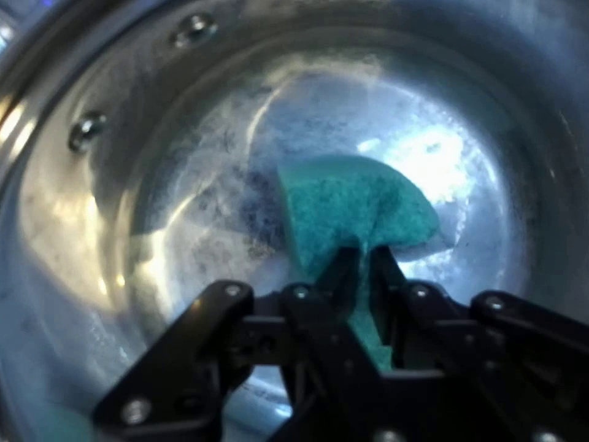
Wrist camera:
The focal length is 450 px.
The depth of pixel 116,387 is 3 inches.
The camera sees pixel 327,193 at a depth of 6 inches.
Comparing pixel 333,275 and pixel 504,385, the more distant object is pixel 333,275.
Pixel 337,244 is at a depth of 6 inches.
